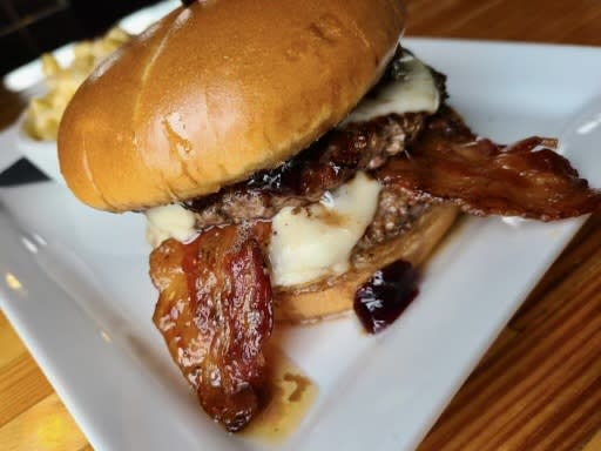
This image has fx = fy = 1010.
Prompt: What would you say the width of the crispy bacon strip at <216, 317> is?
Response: roughly 37 millimetres

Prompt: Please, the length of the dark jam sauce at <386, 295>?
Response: roughly 25 millimetres

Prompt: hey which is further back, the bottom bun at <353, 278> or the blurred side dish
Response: the blurred side dish

